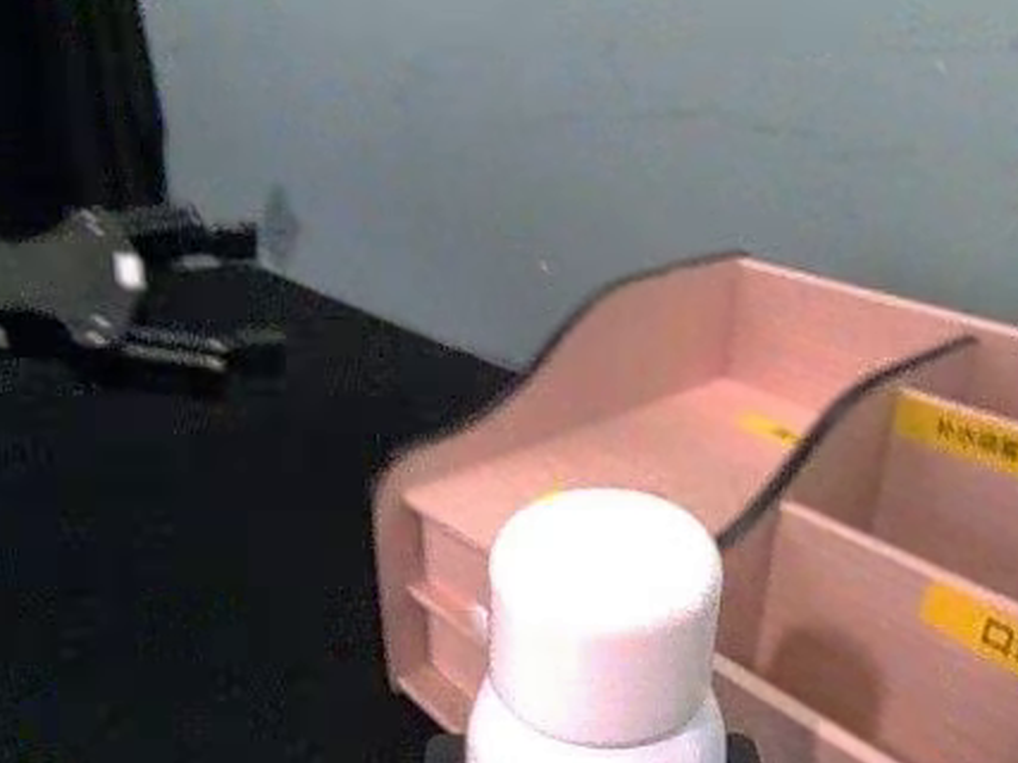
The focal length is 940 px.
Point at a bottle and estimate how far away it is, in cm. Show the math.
Location: (597, 747)
Opposite edges: (468, 732), (723, 732)
Size in the image = 723 - 468 = 255 px
Actual size: about 3.8 cm
Distance = focal length * actual size / size in the image = 940 * 3.8 / 255 = 14.0 cm
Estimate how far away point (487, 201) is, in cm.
62.6
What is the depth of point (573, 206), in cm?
57.0
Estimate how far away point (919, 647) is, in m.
0.25
